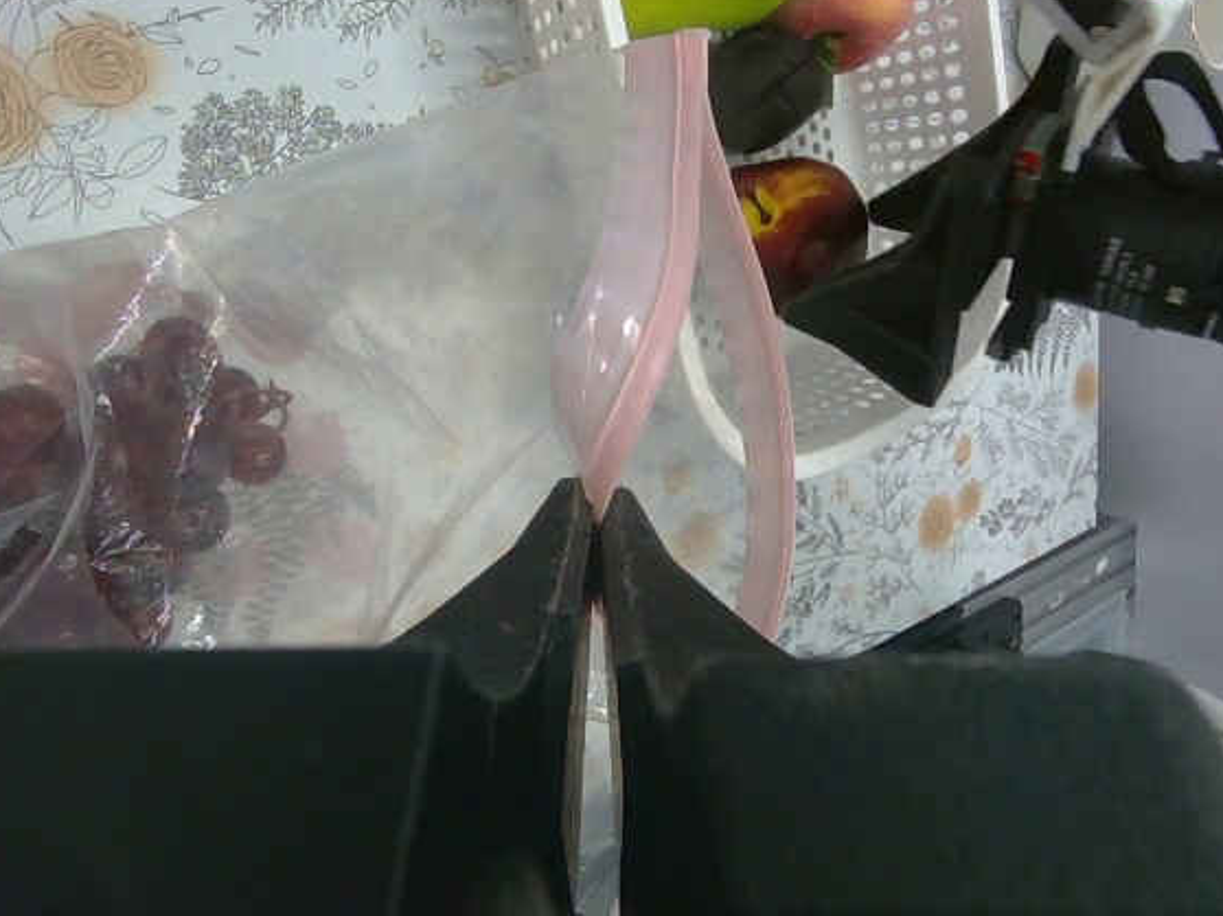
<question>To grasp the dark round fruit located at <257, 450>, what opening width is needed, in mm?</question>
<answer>About 19 mm.</answer>
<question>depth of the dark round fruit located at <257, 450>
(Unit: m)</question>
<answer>About 0.315 m.</answer>
